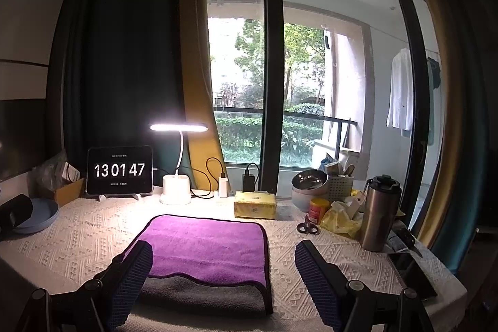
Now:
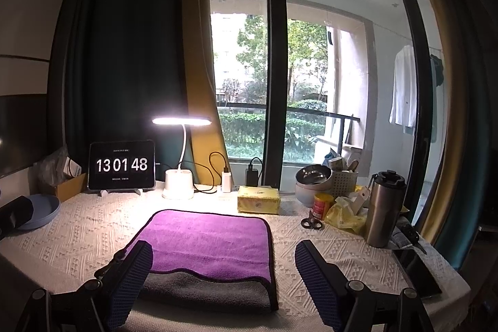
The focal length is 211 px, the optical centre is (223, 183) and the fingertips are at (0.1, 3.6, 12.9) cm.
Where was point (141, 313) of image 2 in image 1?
[139, 316]
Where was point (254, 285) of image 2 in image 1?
[249, 290]
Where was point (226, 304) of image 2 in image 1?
[222, 308]
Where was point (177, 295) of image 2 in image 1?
[174, 299]
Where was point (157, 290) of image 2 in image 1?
[155, 294]
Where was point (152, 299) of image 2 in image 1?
[150, 302]
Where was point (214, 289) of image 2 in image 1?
[210, 293]
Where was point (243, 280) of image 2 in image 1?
[239, 285]
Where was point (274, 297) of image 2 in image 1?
[269, 301]
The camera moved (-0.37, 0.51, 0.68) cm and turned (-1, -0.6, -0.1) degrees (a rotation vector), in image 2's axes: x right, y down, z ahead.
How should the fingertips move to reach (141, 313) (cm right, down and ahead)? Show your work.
Match in image 1: (139, 316)
Lens distortion: too large to triangulate
Estimated depth ≈ 24.5 cm
Right of the camera ≈ -12.0 cm
Down from the camera ≈ 18.8 cm
From the fingertips = (right, down, depth) − fingertips = (-12.0, 18.8, 24.5) − (0.1, 3.6, 12.9) = (-12.1, 15.2, 11.6) cm
Between the fingers? no
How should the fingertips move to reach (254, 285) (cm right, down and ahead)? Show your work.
Match in image 1: (249, 290)
Lens distortion: too large to triangulate
Estimated depth ≈ 29.9 cm
Right of the camera ≈ 4.7 cm
Down from the camera ≈ 16.0 cm
From the fingertips = (right, down, depth) − fingertips = (4.7, 16.0, 29.9) − (0.1, 3.6, 12.9) = (4.6, 12.4, 17.0) cm
Between the fingers? no
